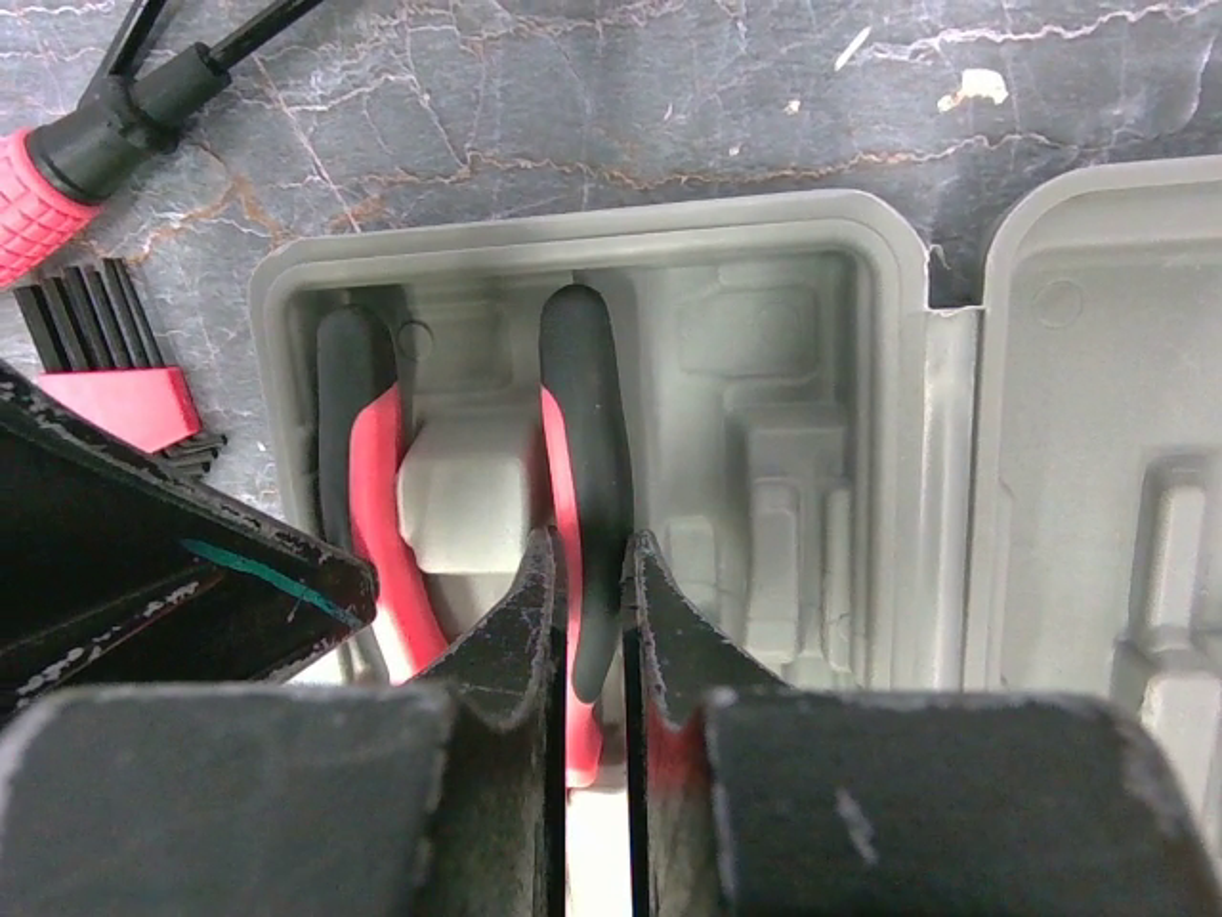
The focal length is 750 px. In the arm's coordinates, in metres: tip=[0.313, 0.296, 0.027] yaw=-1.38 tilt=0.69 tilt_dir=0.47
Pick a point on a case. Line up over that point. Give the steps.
Case: at (860, 249)
Going straight down, the gripper lands at: (603, 539)
Error right in the image: about 0.046 m
Error up in the image: about 0.056 m
Image right, in the arm's axes = (cos(yaw), sin(yaw)) = (cos(-1.38), sin(-1.38)) = (0.190, -0.982)
Image up, in the arm's axes = (-sin(yaw), cos(yaw)) = (0.982, 0.190)
Move = error right * image right + error up * image up = 0.046 * (0.190, -0.982) + 0.056 * (0.982, 0.190) = (0.064, -0.035) m
Goal = tip + move = (0.313, 0.296) + (0.064, -0.035) = (0.377, 0.261) m
Length of the move = sqrt(0.064^2 + (-0.035)^2) = 0.073 m
Lined up before moving (within 0.02 m)? 0.073 >= 0.02, so no
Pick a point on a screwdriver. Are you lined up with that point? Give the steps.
Screwdriver: at (48, 191)
Going straight down, the gripper lands at: (603, 539)
Error right in the image: about -0.114 m
Error up in the image: about 0.071 m
Image right, in the arm's axes = (cos(yaw), sin(yaw)) = (cos(-1.38), sin(-1.38)) = (0.190, -0.982)
Image up, in the arm's axes = (-sin(yaw), cos(yaw)) = (0.982, 0.190)
Move = error right * image right + error up * image up = -0.114 * (0.190, -0.982) + 0.071 * (0.982, 0.190) = (0.048, 0.125) m
Goal = tip + move = (0.313, 0.296) + (0.048, 0.125) = (0.361, 0.421) m
Length of the move = sqrt(0.048^2 + 0.125^2) = 0.134 m
Lined up (within 0.02 m)? 0.134 >= 0.02, so no
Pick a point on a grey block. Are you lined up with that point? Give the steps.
Grey block: at (457, 509)
Going straight down, the gripper lands at: (603, 539)
Error right in the image: about -0.027 m
Error up in the image: about 0.009 m
Image right, in the arm's axes = (cos(yaw), sin(yaw)) = (cos(-1.38), sin(-1.38)) = (0.190, -0.982)
Image up, in the arm's axes = (-sin(yaw), cos(yaw)) = (0.982, 0.190)
Move = error right * image right + error up * image up = -0.027 * (0.190, -0.982) + 0.009 * (0.982, 0.190) = (0.004, 0.028) m
Goal = tip + move = (0.313, 0.296) + (0.004, 0.028) = (0.317, 0.324) m
Length of the move = sqrt(0.004^2 + 0.028^2) = 0.028 m
Lined up (within 0.02 m)? 0.028 >= 0.02, so no
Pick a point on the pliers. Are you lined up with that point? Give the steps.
Pliers: at (573, 373)
Going straight down, the gripper lands at: (603, 539)
Error right in the image: about -0.002 m
Error up in the image: about 0.036 m
Image right, in the arm's axes = (cos(yaw), sin(yaw)) = (cos(-1.38), sin(-1.38)) = (0.190, -0.982)
Image up, in the arm's axes = (-sin(yaw), cos(yaw)) = (0.982, 0.190)
Move = error right * image right + error up * image up = -0.002 * (0.190, -0.982) + 0.036 * (0.982, 0.190) = (0.035, 0.009) m
Goal = tip + move = (0.313, 0.296) + (0.035, 0.009) = (0.348, 0.305) m
Length of the move = sqrt(0.035^2 + 0.009^2) = 0.036 m
Lined up (within 0.02 m)? 0.036 >= 0.02, so no
